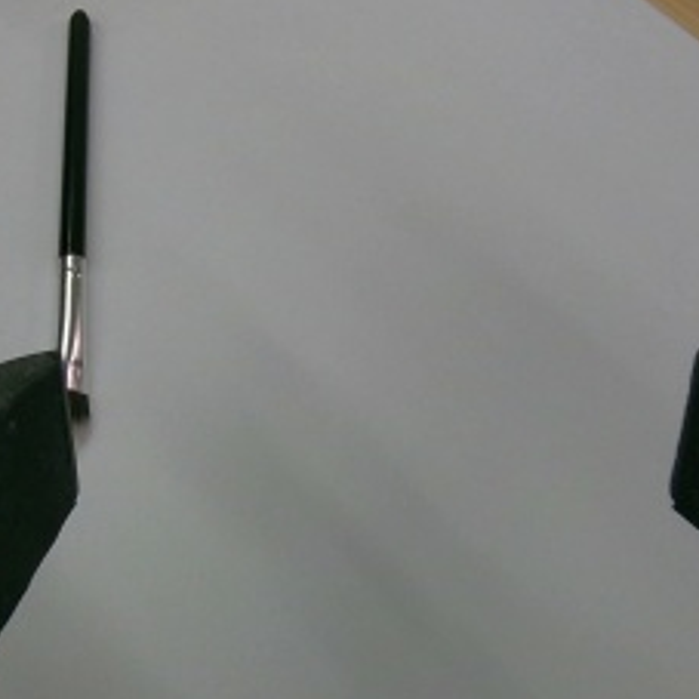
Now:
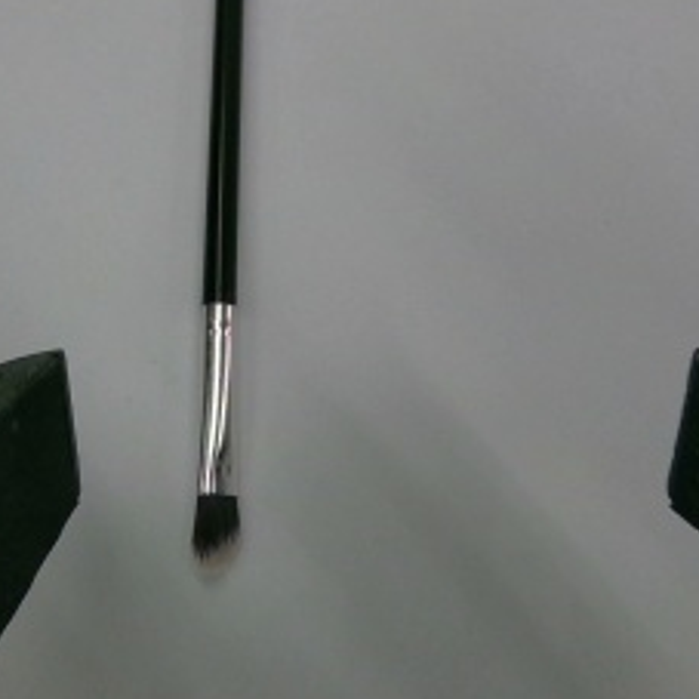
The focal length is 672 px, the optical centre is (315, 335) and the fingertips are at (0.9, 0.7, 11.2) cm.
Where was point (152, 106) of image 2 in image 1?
[16, 119]
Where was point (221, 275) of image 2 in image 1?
[71, 234]
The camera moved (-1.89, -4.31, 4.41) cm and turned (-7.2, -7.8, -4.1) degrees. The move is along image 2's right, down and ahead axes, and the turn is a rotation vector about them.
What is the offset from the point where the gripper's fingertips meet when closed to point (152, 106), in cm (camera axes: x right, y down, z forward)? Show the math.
Same point in image 1: (16, 119)
Lens distortion: small
Without the rotation = (16, 119) rotated by (7.2, 7.8, 4.1) degrees = (127, 17)
Shift in y = 17 - 106 = -89 px
Pixels from centre = 17 - 335 = -318 px
Depth = (focal length · move down - pixels from centre · move ahead) / shift = (672 · (-4.31) - (-318) · 4.41) / (-89) = (-2896.32 - (-1402.38)) / (-89) = -1493.94 / (-89) = 16.8 cm
Right of the camera = (x - centre x) · depth / focal length = (152 - 315) · 16.8 / 672 = -4.1 cm
Down from the camera = (y - centre y) · depth / focal length = (106 - 335) · 16.8 / 672 = -5.7 cm
From the fingertips = (right, down, depth) - fingertips = (-4.1, -5.7, 16.8) - (0.9, 0.7, 11.2) = (-5.0, -6.4, 5.6) cm
Between the fingers? no
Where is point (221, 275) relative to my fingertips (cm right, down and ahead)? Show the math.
Same point in image 1: (71, 234)
Lens distortion: small
Without the rotation = (71, 234) rotated by (7.2, 7.8, 4.1) degrees = (176, 137)
Shift in y = 137 - 275 = -138 px
Pixels from centre = 137 - 335 = -198 px
Depth = (focal length · move down - pixels from centre · move ahead) / shift = (672 · (-4.31) - (-198) · 4.41) / (-138) = (-2896.32 - (-873.18)) / (-138) = -2023.14 / (-138) = 14.7 cm
Right of the camera = (x - centre x) · depth / focal length = (221 - 315) · 14.7 / 672 = -2.1 cm
Down from the camera = (y - centre y) · depth / focal length = (275 - 335) · 14.7 / 672 = -1.3 cm
From the fingertips = (right, down, depth) - fingertips = (-2.1, -1.3, 14.7) - (0.9, 0.7, 11.2) = (-3.0, -2.0, 3.5) cm
Between the fingers? no
